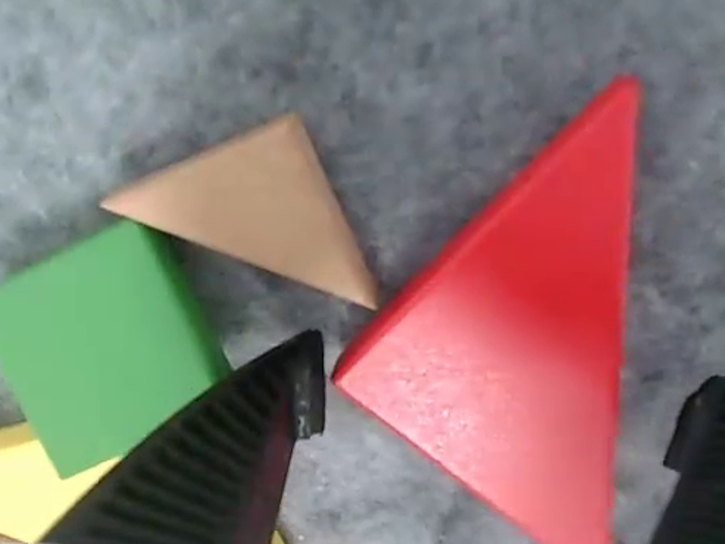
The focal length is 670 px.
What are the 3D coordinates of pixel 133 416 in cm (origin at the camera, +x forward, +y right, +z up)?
(11.9, -4.0, -2.6)

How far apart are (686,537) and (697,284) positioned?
5.0cm

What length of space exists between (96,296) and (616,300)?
87 mm

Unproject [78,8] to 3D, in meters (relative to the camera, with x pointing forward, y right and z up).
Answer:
(0.106, -0.046, 0.043)

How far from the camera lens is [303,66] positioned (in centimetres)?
10.8

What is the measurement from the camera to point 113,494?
0.282ft

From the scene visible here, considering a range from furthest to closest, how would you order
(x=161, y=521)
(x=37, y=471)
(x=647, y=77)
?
(x=37, y=471) > (x=647, y=77) > (x=161, y=521)

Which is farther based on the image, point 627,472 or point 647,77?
point 627,472

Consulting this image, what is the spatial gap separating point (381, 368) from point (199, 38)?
0.064 metres

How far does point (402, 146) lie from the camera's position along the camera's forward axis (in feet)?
0.367

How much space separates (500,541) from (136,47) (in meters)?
0.121

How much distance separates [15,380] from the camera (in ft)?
0.389

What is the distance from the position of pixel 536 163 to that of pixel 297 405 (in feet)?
0.183

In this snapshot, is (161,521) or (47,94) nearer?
(161,521)

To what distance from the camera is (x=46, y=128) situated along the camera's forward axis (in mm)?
115

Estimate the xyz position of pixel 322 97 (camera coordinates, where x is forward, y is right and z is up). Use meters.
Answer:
(0.110, -0.007, 0.029)

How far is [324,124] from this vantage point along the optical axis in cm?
11.2

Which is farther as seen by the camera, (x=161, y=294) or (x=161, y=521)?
(x=161, y=294)

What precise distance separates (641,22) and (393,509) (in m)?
0.105

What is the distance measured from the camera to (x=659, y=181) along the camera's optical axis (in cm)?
11.0

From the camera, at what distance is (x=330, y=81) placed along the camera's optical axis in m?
0.109

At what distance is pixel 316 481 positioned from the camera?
144mm

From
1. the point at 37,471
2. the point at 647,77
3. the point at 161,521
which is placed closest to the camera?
the point at 161,521
